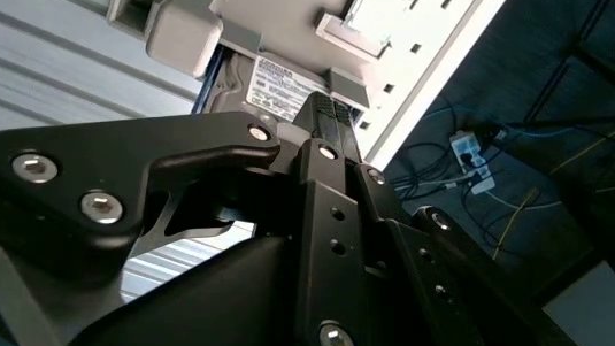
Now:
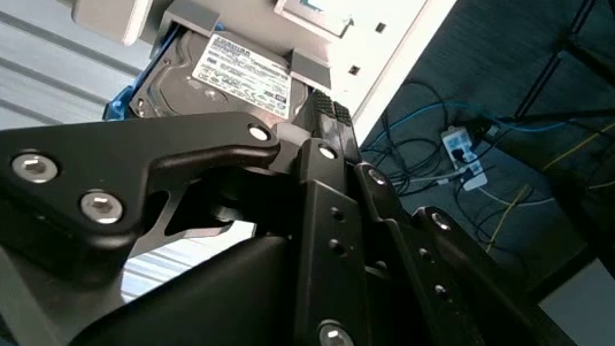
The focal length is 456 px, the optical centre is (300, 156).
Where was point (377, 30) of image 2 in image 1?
[412, 50]
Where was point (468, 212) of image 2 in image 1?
[475, 215]
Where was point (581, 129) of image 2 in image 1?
[588, 133]
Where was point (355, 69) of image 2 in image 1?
[389, 87]
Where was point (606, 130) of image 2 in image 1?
[613, 135]
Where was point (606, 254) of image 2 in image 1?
[613, 257]
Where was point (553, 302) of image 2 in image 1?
[559, 305]
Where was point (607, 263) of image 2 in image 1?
[614, 266]
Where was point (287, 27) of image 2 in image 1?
[328, 48]
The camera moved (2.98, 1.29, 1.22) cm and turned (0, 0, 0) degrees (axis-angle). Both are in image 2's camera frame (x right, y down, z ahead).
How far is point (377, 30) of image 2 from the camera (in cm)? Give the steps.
Same point in image 1: (412, 50)
Lens distortion: small
Corrected for the turn = (412, 50) rotated by (0, 0, 0) degrees = (412, 50)
Shift in x = 412 − 377 = 35 px
Pixels from centre = 412 − 300 = 112 px
Depth = (focal length × move right − pixels from centre × move ahead) / shift = (456 × 2.98 − 112 × 1.22) / 35 = (1358.88 − 136.64) / 35 = 1222.24 / 35 = 34.9 cm
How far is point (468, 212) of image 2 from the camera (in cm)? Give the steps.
Same point in image 1: (475, 215)
Lens distortion: small
Corrected for the turn = (475, 215) rotated by (0, 0, 0) degrees = (475, 215)
Shift in x = 475 − 468 = 7 px, too small to triangulate
Depth ≈ 154.2 cm
